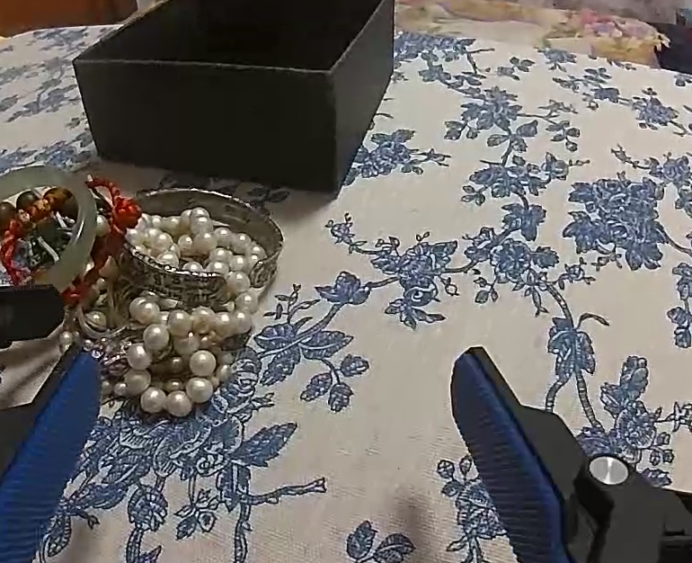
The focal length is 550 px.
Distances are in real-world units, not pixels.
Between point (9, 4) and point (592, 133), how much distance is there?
3.841ft

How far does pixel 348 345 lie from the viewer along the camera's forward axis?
0.589 feet

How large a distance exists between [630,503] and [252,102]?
0.629 ft

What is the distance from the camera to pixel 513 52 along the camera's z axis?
348 mm

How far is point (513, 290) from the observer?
0.639 ft

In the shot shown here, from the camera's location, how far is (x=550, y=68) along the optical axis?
329 millimetres

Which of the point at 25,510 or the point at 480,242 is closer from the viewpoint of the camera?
the point at 25,510

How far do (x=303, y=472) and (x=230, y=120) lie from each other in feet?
0.474

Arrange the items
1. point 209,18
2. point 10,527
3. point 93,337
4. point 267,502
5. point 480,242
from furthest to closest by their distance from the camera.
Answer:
point 209,18 → point 480,242 → point 93,337 → point 267,502 → point 10,527

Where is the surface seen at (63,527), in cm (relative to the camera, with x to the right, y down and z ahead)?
(-7.6, 7.2, 13.0)

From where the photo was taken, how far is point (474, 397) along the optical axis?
0.113m

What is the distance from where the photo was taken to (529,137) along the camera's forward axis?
27.0 centimetres

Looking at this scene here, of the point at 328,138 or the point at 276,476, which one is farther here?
the point at 328,138

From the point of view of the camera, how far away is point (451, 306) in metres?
0.191

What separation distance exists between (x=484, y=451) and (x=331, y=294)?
0.101m

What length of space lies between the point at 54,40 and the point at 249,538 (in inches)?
17.97

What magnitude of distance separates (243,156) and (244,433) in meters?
0.125

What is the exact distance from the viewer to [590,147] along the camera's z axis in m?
0.262

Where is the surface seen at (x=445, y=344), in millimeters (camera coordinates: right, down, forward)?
(33, 21, 179)

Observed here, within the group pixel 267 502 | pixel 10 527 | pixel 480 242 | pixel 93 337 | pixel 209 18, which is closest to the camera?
pixel 10 527

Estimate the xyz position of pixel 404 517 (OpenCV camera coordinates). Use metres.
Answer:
(0.017, 0.063, 0.138)

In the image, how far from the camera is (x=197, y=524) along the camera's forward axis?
0.135 meters

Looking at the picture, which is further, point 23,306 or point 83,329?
point 83,329
